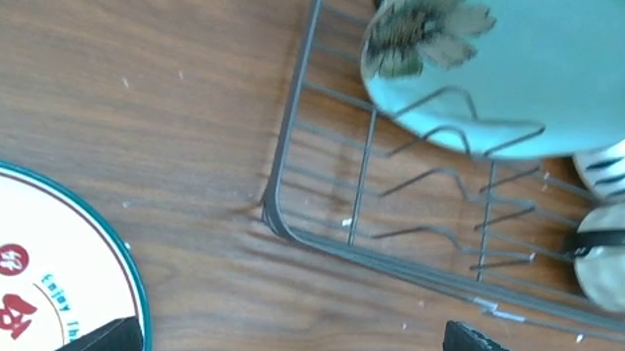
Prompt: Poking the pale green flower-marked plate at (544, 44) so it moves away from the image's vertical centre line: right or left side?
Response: Left

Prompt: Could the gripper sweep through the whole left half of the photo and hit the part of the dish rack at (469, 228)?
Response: No

